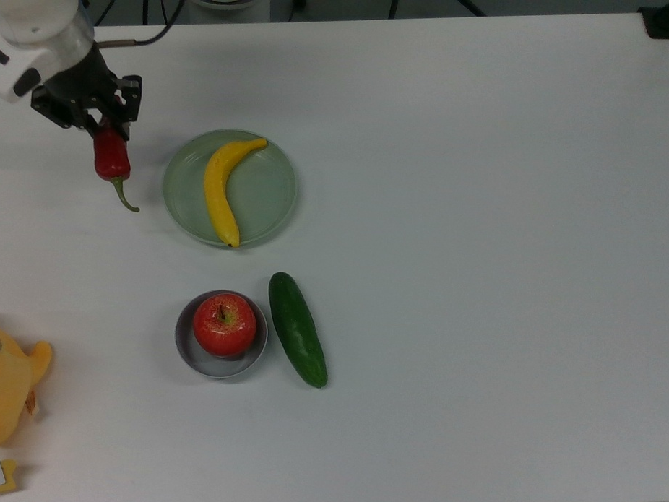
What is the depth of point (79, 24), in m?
0.652
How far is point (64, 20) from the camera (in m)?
0.633
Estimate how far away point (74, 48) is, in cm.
66.2
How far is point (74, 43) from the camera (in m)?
0.659
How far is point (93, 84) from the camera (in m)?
0.725
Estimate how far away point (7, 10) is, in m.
0.593
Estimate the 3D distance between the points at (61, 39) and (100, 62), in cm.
8.4
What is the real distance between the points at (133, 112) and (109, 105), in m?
0.030
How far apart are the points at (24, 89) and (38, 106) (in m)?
0.121
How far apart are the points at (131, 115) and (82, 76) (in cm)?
10.8
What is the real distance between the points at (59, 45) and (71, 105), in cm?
12.8
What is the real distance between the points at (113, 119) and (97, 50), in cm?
11.1
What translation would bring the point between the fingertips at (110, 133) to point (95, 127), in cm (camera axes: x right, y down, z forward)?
-1.8, -0.7, -0.8
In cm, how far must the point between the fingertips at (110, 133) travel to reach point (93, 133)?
2.6
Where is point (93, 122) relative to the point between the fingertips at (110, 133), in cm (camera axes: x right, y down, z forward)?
-1.9, -1.2, -1.5
